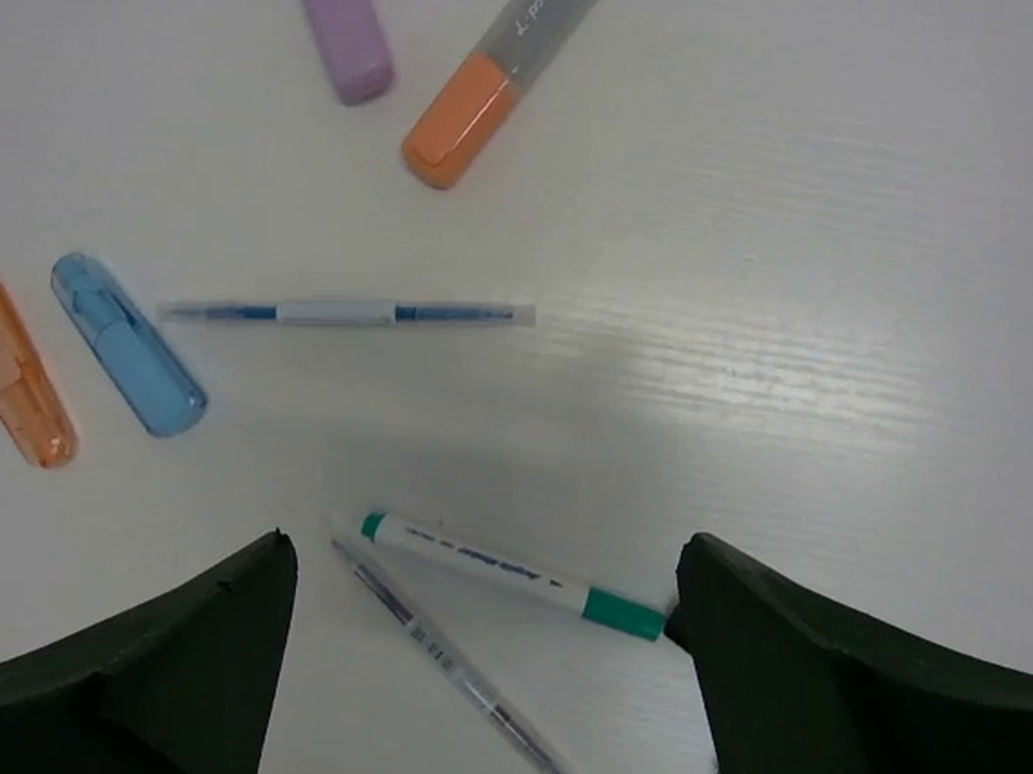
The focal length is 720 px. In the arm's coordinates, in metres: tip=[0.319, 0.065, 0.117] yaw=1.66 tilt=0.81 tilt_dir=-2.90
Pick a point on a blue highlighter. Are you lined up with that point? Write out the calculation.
Blue highlighter: pixel (157, 386)
Spot straight below the gripper: (543, 479)
Gap right in the image ≈ -0.153 m
Gap up in the image ≈ 0.038 m
Image right, in the arm's axes = (cos(yaw), sin(yaw)) = (cos(1.66), sin(1.66)) = (-0.089, 0.996)
Image up, in the arm's axes = (-sin(yaw), cos(yaw)) = (-0.996, -0.089)
Move = gap right × image right + gap up × image up = -0.153 × (-0.089, 0.996) + 0.038 × (-0.996, -0.089) = (-0.024, -0.156) m
Goal = tip + move = (0.319, 0.065) + (-0.024, -0.156) = (0.295, -0.091) m
Distance to move = √((-0.024)² + (-0.156)²) = 0.158 m
Lined up (within 0.02 m)? 0.158 ≥ 0.02, so no
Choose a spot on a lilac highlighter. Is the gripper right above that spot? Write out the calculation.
Lilac highlighter: pixel (351, 40)
Spot straight below the gripper: (543, 479)
Gap right in the image ≈ -0.068 m
Gap up in the image ≈ 0.163 m
Image right, in the arm's axes = (cos(yaw), sin(yaw)) = (cos(1.66), sin(1.66)) = (-0.089, 0.996)
Image up, in the arm's axes = (-sin(yaw), cos(yaw)) = (-0.996, -0.089)
Move = gap right × image right + gap up × image up = -0.068 × (-0.089, 0.996) + 0.163 × (-0.996, -0.089) = (-0.156, -0.082) m
Goal = tip + move = (0.319, 0.065) + (-0.156, -0.082) = (0.163, -0.017) m
Distance to move = √((-0.156)² + (-0.082)²) = 0.176 m
Lined up (within 0.02 m)? 0.176 ≥ 0.02, so no
